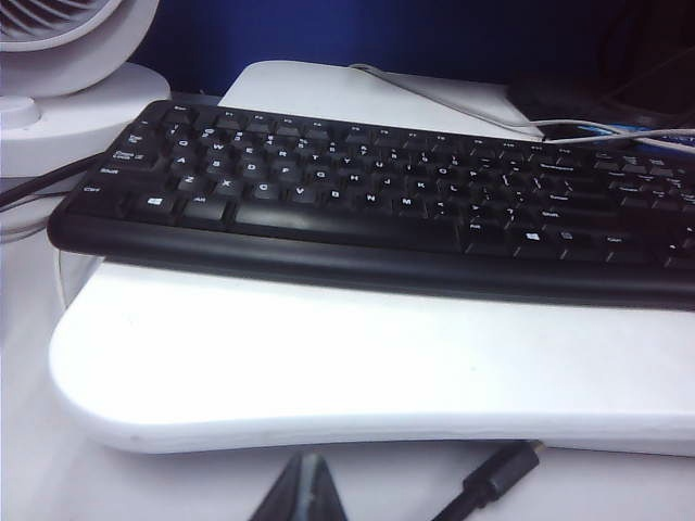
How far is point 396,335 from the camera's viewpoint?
0.717 ft

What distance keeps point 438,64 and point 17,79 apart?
40.5cm

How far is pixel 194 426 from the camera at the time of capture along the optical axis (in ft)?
0.586

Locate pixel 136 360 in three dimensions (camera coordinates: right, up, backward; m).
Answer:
(-0.087, -0.039, -0.195)

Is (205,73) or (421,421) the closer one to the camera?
(421,421)

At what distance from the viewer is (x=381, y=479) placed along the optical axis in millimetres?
215

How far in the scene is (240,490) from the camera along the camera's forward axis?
0.207m

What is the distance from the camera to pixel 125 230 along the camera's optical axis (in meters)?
0.232

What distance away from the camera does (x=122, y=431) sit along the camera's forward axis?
17.6cm

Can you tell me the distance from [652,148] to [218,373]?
37.3 cm

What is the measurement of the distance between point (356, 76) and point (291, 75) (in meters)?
0.068

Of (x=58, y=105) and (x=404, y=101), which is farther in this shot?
(x=404, y=101)

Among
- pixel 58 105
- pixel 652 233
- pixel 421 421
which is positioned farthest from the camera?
pixel 58 105

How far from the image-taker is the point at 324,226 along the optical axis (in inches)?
9.67

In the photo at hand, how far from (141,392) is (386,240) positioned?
126 mm

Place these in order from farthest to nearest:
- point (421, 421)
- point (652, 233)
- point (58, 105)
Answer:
1. point (58, 105)
2. point (652, 233)
3. point (421, 421)

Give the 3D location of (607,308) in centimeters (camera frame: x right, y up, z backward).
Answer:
(12.4, -2.3, -24.6)

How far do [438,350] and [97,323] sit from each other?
14.5 cm

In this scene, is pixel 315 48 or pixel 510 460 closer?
pixel 510 460

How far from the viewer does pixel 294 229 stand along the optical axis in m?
0.242

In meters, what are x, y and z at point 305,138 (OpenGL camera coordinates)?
(-0.033, 0.079, -0.317)

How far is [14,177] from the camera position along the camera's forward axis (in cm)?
36.5

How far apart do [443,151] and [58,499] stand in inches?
10.82
